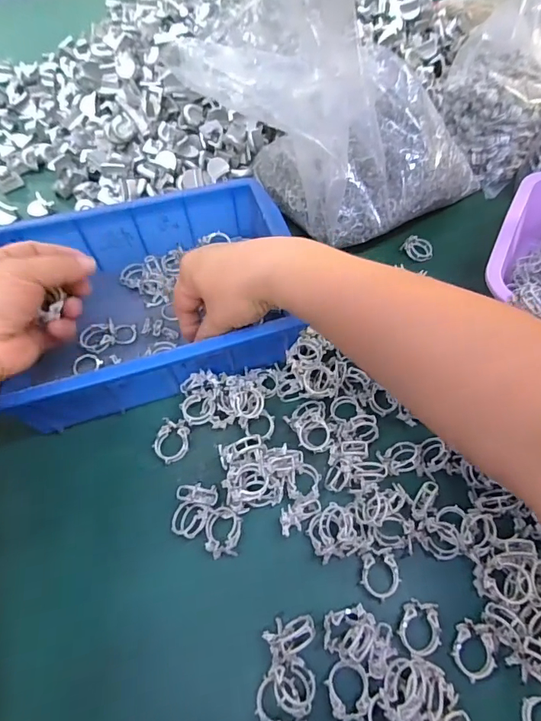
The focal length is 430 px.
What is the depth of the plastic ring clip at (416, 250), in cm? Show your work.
Opposite edges: (404, 240), (431, 258)
Physical size ≈ 3.4 cm
Size in the image = sqrt((431 - 404)^2 + (258 - 240)^2) = 32 px
Depth = focal length * physical size / size in the image = 430 * 3.4 / 32 = 45.7 cm
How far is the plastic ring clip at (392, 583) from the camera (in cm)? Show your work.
Opposite edges: (383, 552), (383, 600)
Physical size ≈ 3.3 cm
Size in the image = 600 - 552 = 48 px
Depth = focal length * physical size / size in the image = 430 * 3.3 / 48 = 29.6 cm
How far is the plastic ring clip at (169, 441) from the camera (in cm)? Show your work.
Opposite edges: (168, 418), (168, 464)
Physical size ≈ 3.6 cm
Size in the image = 464 - 418 = 46 px
Depth = focal length * physical size / size in the image = 430 * 3.6 / 46 = 33.7 cm
